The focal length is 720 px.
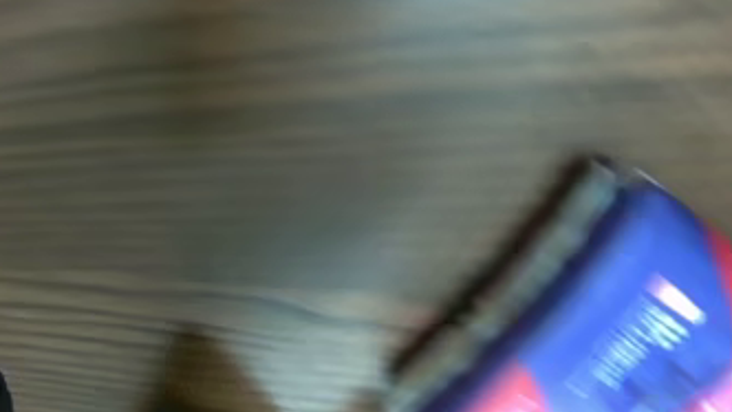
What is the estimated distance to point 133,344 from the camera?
28.2cm

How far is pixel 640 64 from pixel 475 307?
0.358 feet

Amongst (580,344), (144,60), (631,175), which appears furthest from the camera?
(631,175)

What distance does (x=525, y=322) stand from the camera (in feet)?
0.76

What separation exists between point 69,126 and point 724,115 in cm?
23.8

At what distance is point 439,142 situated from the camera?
10.25 inches

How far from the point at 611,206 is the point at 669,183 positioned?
0.06 m

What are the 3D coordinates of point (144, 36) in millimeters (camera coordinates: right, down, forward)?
(-76, -58, 244)

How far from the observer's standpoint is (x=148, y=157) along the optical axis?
25.8 cm

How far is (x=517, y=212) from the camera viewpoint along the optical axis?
27.1 cm

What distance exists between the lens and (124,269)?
0.891ft

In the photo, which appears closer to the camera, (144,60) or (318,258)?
(144,60)

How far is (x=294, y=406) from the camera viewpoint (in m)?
0.29

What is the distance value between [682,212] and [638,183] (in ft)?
0.05

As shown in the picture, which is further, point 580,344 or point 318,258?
point 318,258

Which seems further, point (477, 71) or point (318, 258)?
point (318, 258)

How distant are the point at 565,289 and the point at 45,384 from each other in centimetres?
20.2

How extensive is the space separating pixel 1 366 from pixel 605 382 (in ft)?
0.73

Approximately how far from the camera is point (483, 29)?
0.813 ft

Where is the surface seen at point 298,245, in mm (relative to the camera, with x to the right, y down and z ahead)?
(-25, 15, 272)

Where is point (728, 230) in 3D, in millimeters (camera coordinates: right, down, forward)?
(142, 9, 277)

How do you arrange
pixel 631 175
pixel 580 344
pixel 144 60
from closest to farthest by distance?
pixel 580 344
pixel 144 60
pixel 631 175

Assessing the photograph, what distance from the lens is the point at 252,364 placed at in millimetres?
287
